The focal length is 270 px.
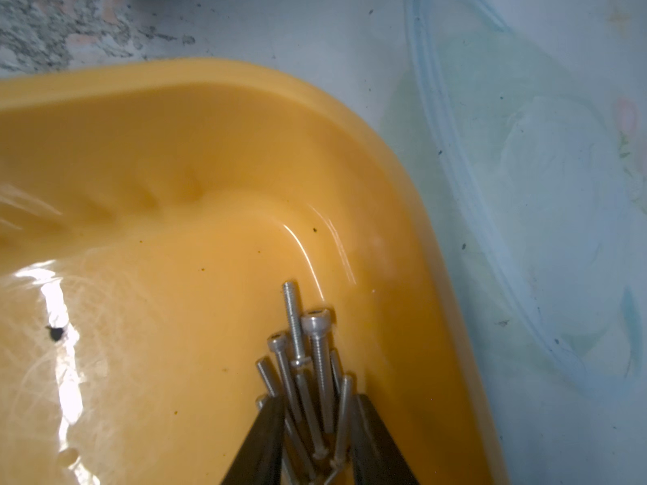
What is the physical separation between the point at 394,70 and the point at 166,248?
0.15 metres

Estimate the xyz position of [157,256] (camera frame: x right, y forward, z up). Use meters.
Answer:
(-0.066, 0.105, -0.005)

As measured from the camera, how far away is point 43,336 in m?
0.09

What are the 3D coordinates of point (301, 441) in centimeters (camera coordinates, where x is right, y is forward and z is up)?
(-0.9, 10.9, -7.6)

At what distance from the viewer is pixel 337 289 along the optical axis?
124 mm

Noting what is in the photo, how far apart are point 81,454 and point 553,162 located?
11.17 inches

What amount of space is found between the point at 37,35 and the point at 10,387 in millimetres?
126

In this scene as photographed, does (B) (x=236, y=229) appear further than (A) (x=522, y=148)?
No

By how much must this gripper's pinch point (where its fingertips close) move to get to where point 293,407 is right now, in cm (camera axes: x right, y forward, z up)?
(-0.8, 1.7, -1.1)

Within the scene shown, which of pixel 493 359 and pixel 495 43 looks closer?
pixel 493 359

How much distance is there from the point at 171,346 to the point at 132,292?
25 mm

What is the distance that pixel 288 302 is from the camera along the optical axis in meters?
0.12

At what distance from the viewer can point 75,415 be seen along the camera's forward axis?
0.305ft

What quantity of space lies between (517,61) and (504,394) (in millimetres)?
194

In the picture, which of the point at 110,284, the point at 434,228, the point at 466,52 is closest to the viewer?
the point at 110,284

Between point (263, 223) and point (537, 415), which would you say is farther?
point (537, 415)

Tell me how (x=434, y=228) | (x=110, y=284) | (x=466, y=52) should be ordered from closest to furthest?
(x=110, y=284) → (x=434, y=228) → (x=466, y=52)

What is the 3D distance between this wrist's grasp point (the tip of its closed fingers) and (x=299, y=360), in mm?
22

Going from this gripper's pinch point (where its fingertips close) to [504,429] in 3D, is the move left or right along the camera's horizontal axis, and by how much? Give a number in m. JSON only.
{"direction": "right", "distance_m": 0.105}

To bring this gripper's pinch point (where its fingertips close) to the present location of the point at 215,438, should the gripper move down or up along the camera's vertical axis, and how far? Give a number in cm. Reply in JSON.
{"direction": "down", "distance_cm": 2.1}

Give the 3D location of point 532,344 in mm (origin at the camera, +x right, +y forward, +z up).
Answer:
(124, 167, -57)

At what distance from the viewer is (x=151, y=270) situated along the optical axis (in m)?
0.10

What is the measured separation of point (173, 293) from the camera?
0.11 metres

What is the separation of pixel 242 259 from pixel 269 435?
6.4cm

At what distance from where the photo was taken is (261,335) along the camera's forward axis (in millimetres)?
116

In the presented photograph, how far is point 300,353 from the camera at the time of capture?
0.373ft

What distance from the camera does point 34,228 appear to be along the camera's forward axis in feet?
0.28
